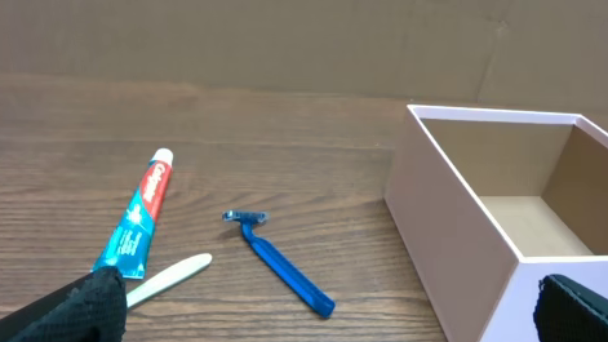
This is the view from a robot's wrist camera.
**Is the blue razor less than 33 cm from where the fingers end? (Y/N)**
Y

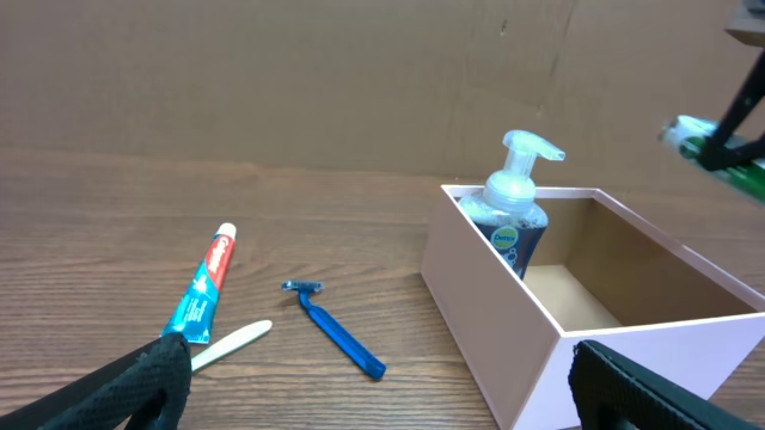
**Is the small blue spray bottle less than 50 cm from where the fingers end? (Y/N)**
Y

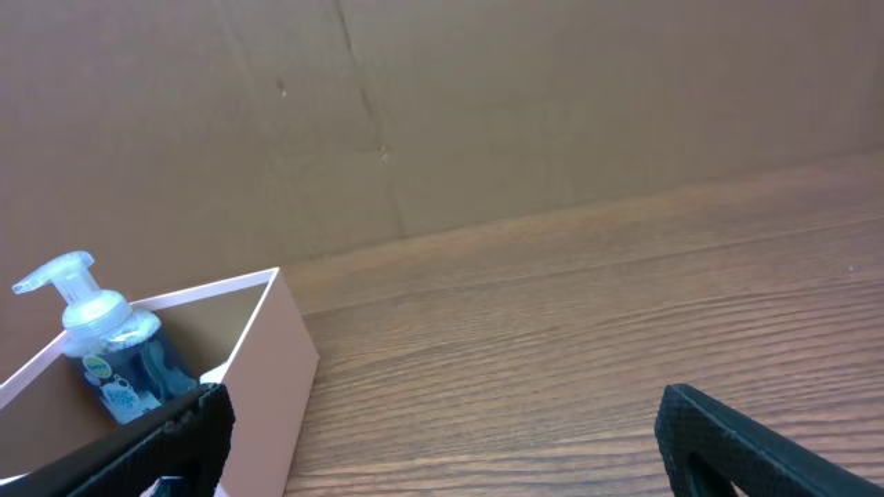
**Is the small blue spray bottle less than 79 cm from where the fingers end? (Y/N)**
Y

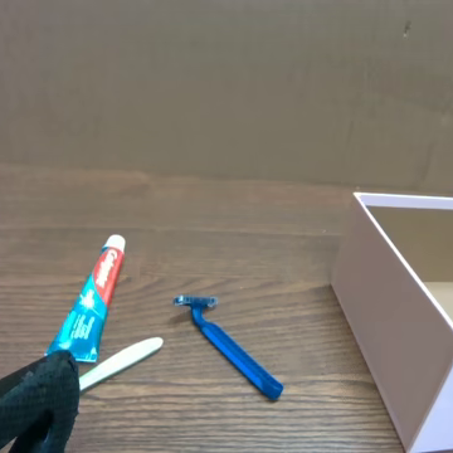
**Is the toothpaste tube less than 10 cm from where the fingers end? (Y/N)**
N

